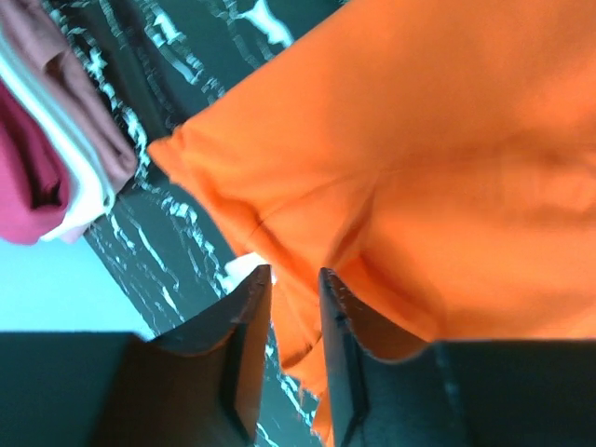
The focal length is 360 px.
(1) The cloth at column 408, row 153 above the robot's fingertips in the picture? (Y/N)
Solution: Y
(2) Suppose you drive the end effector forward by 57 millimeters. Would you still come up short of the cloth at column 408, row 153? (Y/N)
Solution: N
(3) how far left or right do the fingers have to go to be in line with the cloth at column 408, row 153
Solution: 47 millimeters to the right
